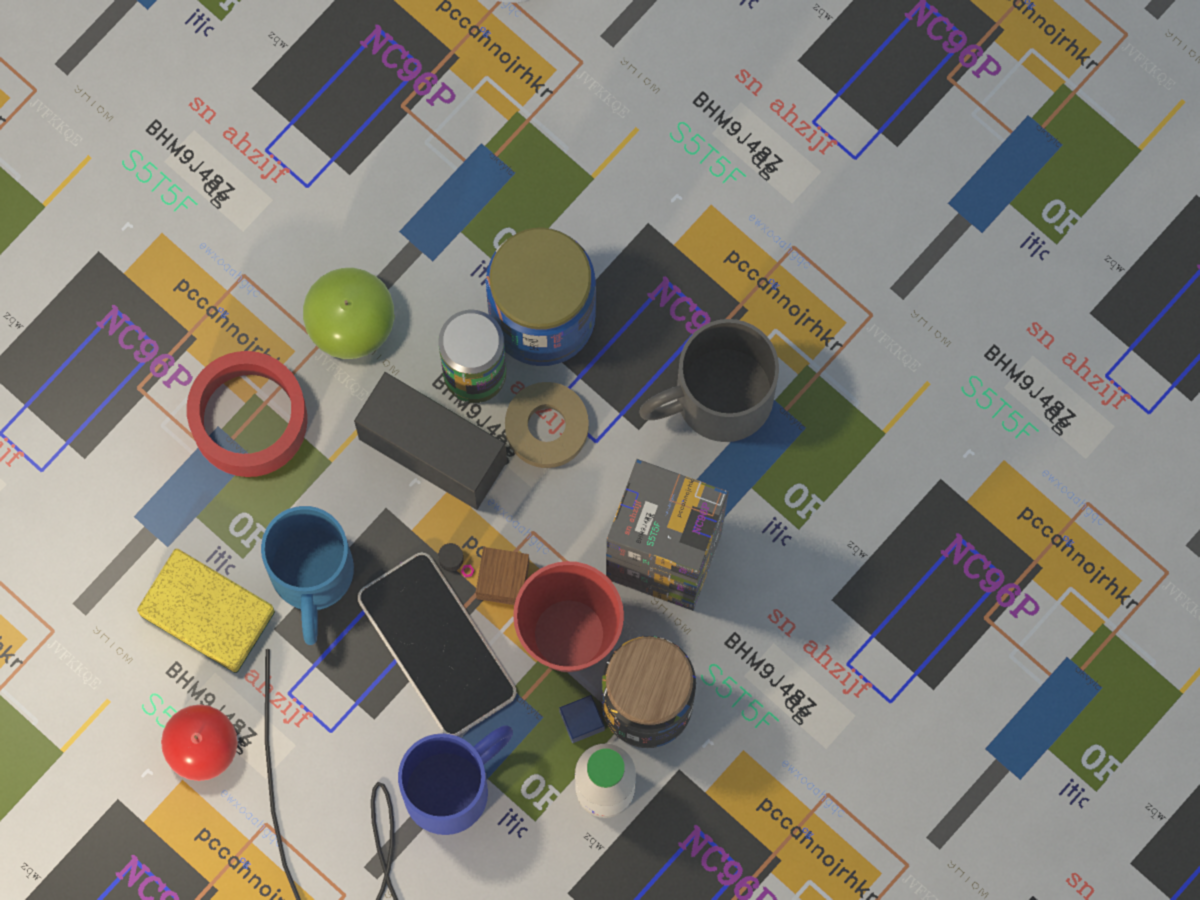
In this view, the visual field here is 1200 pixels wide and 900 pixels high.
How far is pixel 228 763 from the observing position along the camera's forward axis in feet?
12.865

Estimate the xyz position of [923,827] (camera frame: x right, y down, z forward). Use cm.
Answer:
(26.6, 31.1, 394.7)

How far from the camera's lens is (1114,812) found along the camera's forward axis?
3.950 metres

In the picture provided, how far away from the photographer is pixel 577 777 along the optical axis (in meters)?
3.846

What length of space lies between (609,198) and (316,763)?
537 millimetres

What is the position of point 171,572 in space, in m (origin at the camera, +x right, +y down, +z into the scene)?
(-0.354, 0.101, 3.957)

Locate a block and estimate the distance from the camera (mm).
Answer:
(581, 718), 3935 mm

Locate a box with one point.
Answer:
(665, 534)

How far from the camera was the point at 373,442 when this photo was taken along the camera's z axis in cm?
397.2

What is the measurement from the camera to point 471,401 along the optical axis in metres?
4.000

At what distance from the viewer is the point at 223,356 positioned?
396.9 centimetres

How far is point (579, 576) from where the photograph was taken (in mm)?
3906

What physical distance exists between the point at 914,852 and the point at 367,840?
1.476ft

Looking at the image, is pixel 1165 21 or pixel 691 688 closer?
pixel 691 688

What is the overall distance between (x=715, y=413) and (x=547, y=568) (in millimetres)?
186

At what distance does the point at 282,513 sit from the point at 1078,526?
0.664 m

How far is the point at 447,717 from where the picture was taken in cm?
395.5
